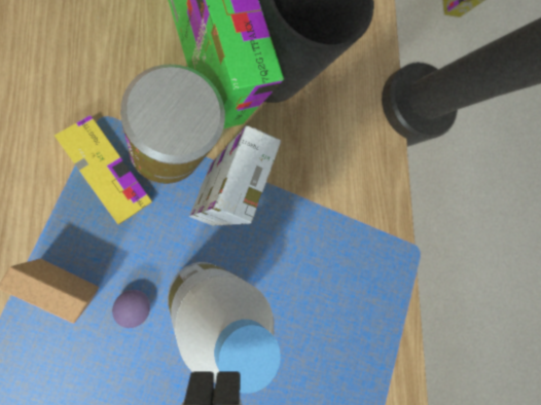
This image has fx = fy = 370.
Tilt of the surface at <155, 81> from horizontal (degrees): 0 deg
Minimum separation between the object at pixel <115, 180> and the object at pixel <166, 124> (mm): 6 mm
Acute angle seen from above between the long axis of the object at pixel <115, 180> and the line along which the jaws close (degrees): 53 deg
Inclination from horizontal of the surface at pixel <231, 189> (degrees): 0 deg
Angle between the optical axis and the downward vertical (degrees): 19 deg
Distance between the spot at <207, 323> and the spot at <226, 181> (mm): 79 mm
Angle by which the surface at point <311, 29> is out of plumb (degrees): 1 deg
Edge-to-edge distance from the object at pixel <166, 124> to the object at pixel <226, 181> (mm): 10 mm
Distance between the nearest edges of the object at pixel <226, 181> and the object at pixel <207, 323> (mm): 34 mm
